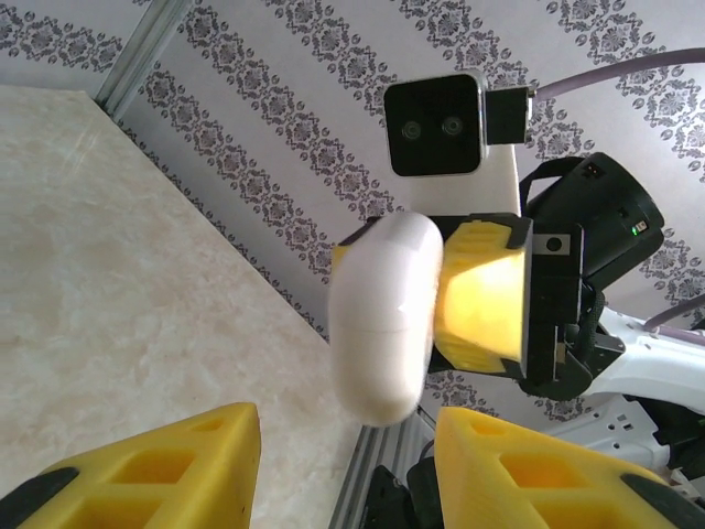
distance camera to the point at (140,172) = 68.7 centimeters
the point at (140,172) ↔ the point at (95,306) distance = 30.3 centimeters
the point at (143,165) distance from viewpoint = 70.4 centimeters
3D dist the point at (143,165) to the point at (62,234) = 24.5 centimeters
